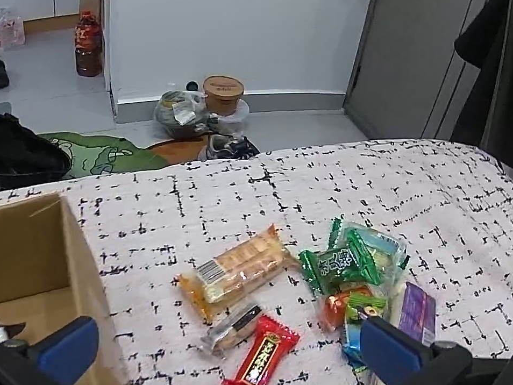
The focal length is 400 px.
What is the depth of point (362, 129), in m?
1.483
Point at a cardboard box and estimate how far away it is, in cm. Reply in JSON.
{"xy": [21, 262], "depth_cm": 27.0}
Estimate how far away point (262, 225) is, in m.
0.388
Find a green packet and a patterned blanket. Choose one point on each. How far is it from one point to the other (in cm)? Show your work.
Green packet: at (329, 272), depth ~ 31.9 cm
Patterned blanket: at (505, 279), depth ~ 33.1 cm
Offset in the image plane ~ 19.6 cm
Depth offset = 33.1 - 31.9 = 1.2 cm
Straight-line distance = sqrt(offset in the image plane**2 + depth offset**2) = sqrt(19.6**2 + 1.2**2) = 19.6 cm
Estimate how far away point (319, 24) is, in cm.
129.9
